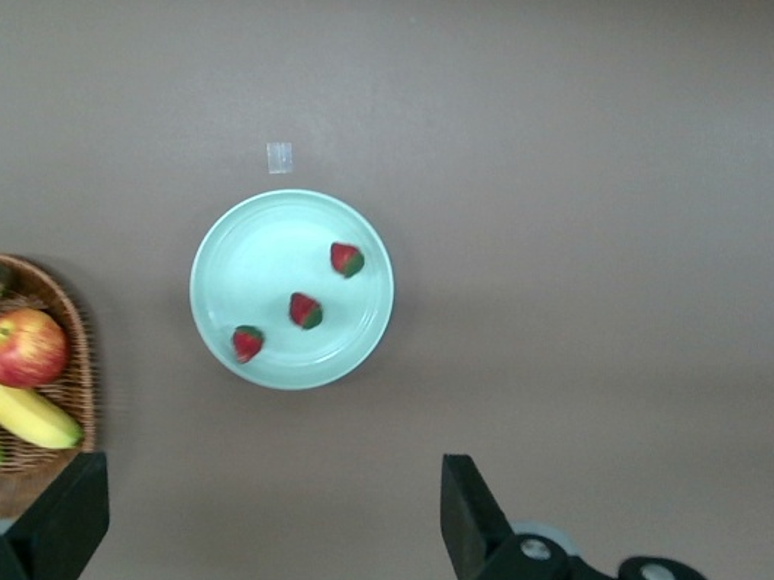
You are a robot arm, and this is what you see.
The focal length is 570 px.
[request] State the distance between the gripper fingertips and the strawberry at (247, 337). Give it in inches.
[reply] I estimate 15.3 inches.
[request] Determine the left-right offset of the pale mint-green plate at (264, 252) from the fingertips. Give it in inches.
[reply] That's 1.5 inches left.
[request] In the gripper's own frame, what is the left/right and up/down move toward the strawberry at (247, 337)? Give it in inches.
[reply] Shift 2.1 inches left and 2.1 inches down.
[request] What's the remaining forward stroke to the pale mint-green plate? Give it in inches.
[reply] Looks like 16.0 inches.
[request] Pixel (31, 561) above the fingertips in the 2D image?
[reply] No.
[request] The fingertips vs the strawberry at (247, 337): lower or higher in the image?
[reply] In the image, the fingertips appear lower than the strawberry at (247, 337).
